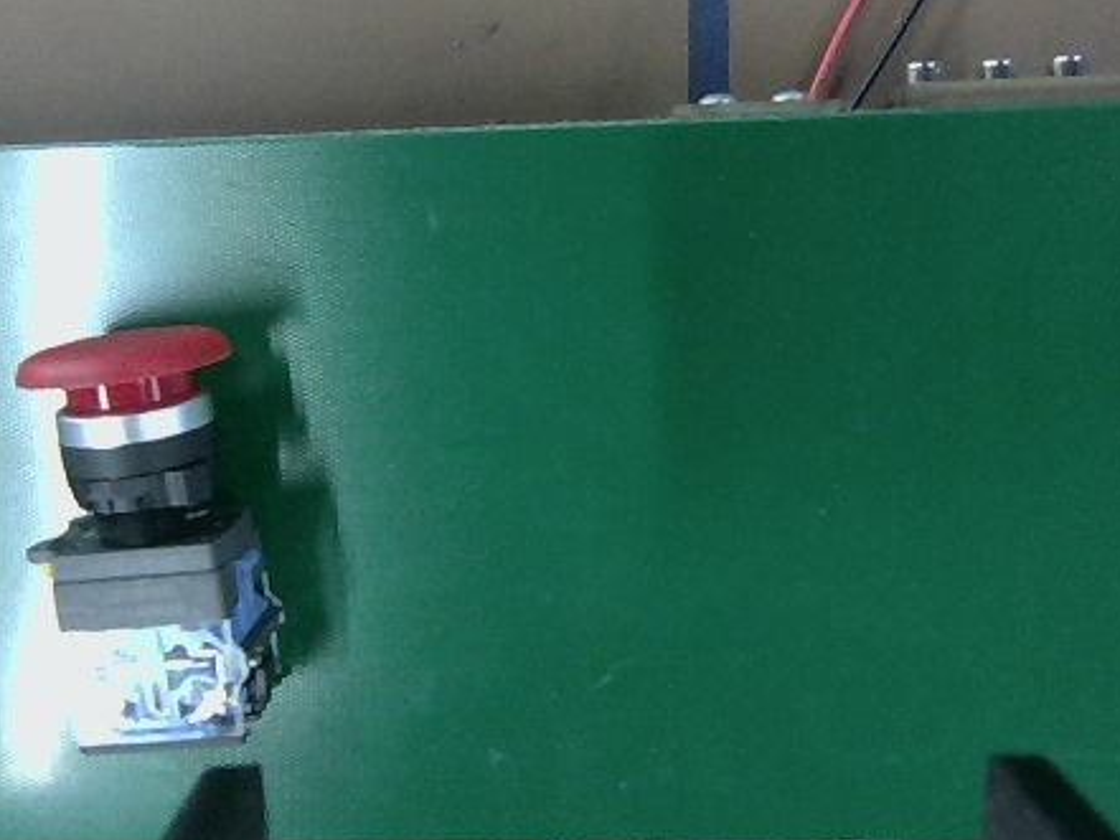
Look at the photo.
**Question:** Range to the red-capped button located at <133, 369>? I need it in centimeters. Answer in JSON.
**Answer:** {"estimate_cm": 22.7}

**Question:** How long is the red-capped button located at <133, 369> please? I need it in centimeters. Answer in JSON.
**Answer:** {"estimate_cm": 3.7}

